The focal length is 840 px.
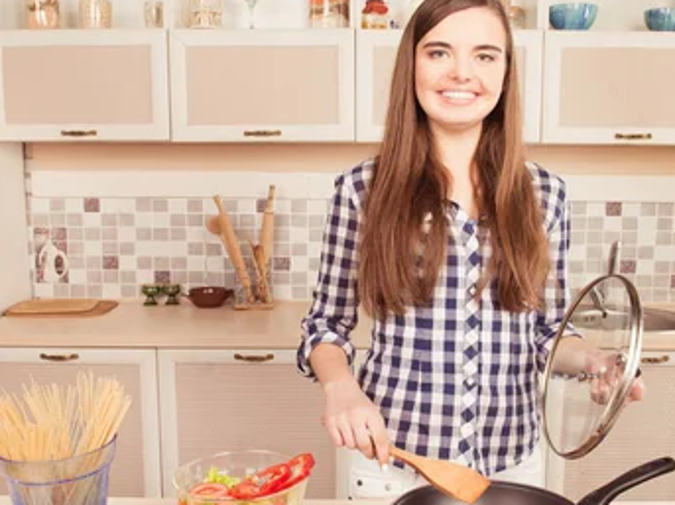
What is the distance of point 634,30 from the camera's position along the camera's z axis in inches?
119

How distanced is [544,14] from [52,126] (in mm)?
1672

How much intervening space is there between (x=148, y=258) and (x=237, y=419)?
33.5 inches

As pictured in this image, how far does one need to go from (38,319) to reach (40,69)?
836mm

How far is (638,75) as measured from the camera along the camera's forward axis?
274cm

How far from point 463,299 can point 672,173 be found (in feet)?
6.22

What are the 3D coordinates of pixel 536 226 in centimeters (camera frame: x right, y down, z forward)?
(36, -5, 153)

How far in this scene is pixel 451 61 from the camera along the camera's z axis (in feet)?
4.72

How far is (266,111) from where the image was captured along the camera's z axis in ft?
9.25

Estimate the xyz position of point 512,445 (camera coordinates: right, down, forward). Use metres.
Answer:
(0.33, 0.37, 1.58)

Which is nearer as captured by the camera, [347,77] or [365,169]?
[365,169]

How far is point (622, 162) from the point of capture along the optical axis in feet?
10.2

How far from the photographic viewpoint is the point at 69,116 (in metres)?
2.86

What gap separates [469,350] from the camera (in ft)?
5.10

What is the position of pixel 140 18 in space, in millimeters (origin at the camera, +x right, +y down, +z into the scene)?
(-717, -854, 3144)

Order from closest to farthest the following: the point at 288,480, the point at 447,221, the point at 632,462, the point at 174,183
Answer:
the point at 288,480, the point at 447,221, the point at 632,462, the point at 174,183

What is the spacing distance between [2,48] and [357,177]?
5.83 ft

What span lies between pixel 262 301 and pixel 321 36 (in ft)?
3.19

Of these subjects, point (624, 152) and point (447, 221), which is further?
point (624, 152)

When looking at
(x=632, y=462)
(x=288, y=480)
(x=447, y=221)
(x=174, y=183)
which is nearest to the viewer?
(x=288, y=480)

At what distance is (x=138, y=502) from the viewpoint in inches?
54.1

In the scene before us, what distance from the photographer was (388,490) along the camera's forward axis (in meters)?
1.53

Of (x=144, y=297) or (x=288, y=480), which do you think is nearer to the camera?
(x=288, y=480)
